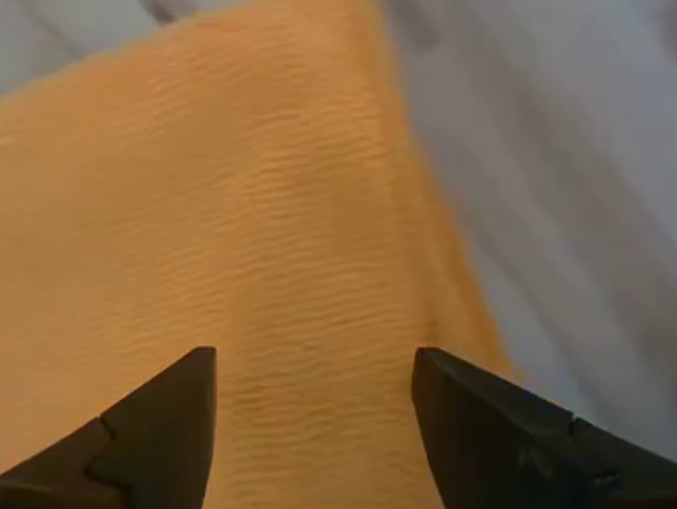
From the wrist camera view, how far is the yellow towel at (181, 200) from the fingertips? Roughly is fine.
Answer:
approximately 2 in
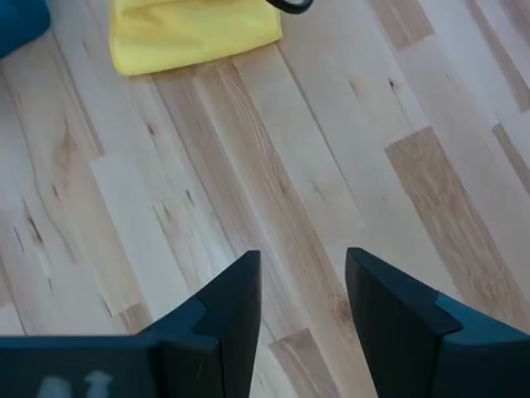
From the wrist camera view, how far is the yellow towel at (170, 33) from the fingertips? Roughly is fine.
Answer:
approximately 12 in
